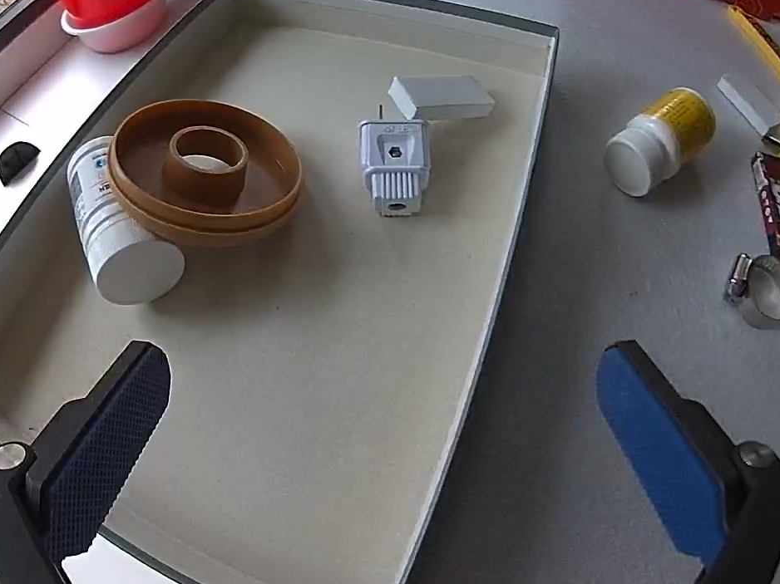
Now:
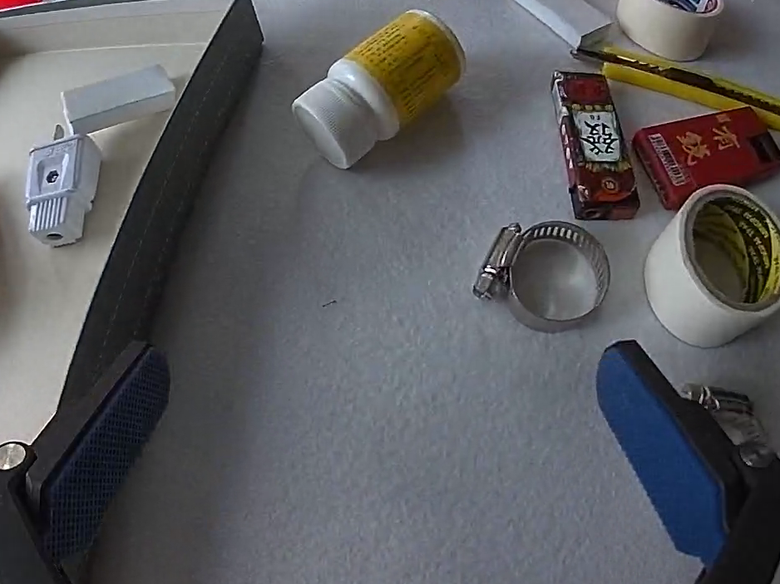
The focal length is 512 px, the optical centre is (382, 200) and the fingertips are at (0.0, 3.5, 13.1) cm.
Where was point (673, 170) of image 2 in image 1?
out of view
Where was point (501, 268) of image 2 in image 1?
[742, 281]
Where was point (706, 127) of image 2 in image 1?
out of view
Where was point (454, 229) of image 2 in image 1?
[704, 253]
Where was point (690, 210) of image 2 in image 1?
out of view
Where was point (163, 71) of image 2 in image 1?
[478, 83]
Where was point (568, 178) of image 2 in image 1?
[766, 228]
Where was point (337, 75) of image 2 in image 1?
[644, 125]
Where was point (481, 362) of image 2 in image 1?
[724, 345]
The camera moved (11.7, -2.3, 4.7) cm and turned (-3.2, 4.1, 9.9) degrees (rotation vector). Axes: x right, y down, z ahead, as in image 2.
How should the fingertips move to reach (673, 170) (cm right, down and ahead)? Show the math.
In image 1: out of view, so can't triangulate
Depth ≈ 17.1 cm
Right of the camera ≈ 11.0 cm
Down from the camera ≈ -1.1 cm
Offset = (right, down, depth) - fingertips = (11.0, -1.1, 17.1) - (0.0, 3.5, 13.1) = (11.0, -4.6, 4.0) cm
Is that point where the fingertips would close? no
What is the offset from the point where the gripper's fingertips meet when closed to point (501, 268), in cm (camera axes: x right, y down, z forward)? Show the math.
In image 1: (742, 281)
Lens distortion: too large to triangulate
Depth ≈ 15.7 cm
Right of the camera = (x - centre x) × depth / focal length = (501 - 382) × 15.7 / 512 = 3.6 cm
Down from the camera = (y - centre y) × depth / focal length = (268 - 200) × 15.7 / 512 = 2.1 cm
Offset = (right, down, depth) - fingertips = (3.6, 2.1, 15.7) - (0.0, 3.5, 13.1) = (3.6, -1.4, 2.6) cm
Is that point where the fingertips would close? no
